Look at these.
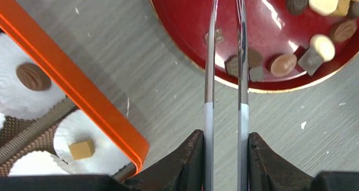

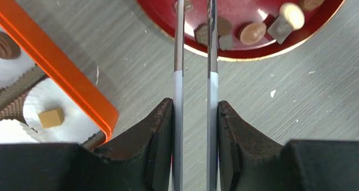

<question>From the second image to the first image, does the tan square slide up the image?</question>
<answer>No</answer>
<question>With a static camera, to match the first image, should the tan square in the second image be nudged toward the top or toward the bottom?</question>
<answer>Toward the bottom</answer>
